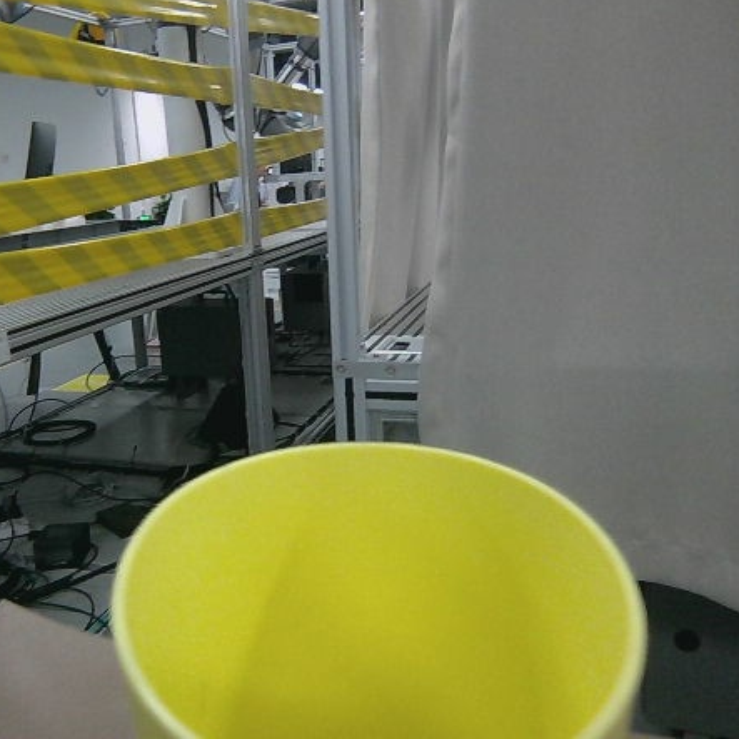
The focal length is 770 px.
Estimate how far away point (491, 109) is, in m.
0.77
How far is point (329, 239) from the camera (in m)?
0.86
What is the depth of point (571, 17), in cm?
73.9
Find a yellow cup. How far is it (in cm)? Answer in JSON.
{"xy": [399, 638], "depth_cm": 16.1}
